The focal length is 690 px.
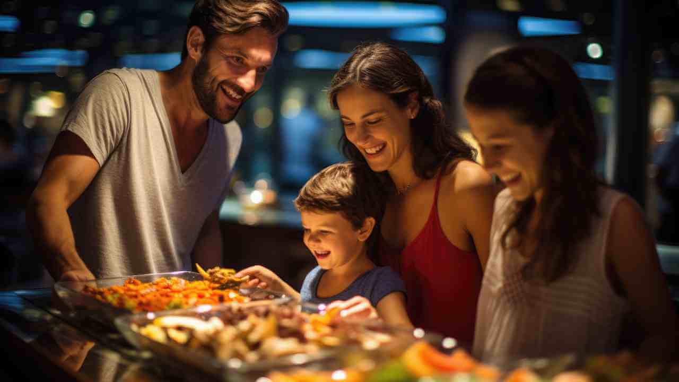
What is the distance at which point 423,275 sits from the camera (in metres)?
1.97

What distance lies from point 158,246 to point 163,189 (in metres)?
0.21

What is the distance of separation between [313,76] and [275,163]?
1.44 meters

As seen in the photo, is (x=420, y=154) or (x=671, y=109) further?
(x=671, y=109)

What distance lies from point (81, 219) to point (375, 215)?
109 cm

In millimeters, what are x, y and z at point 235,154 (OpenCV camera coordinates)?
(-429, -149, 2818)

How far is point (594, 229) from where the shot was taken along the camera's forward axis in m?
1.37

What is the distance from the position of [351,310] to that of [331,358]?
13.9 inches

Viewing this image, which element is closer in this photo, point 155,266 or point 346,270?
point 346,270

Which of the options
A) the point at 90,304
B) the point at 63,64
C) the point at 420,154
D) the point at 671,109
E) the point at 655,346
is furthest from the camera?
the point at 63,64

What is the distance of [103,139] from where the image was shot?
7.59 ft

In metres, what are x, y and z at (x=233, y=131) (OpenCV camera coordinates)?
(-0.44, -0.25, 2.86)

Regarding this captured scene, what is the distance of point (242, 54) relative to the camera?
7.84ft

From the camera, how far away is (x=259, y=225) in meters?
5.95

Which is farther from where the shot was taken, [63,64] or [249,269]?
[63,64]

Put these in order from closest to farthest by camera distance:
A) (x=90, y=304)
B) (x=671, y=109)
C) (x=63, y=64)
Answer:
(x=90, y=304)
(x=671, y=109)
(x=63, y=64)

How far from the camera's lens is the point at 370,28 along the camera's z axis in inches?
364

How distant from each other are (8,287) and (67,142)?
359cm

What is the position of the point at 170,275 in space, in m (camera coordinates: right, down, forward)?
(-0.55, 0.28, 2.24)

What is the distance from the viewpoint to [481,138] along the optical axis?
4.71ft

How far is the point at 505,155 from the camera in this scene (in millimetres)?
1410

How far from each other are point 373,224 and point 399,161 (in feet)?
0.72

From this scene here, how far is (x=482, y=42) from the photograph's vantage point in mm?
6410
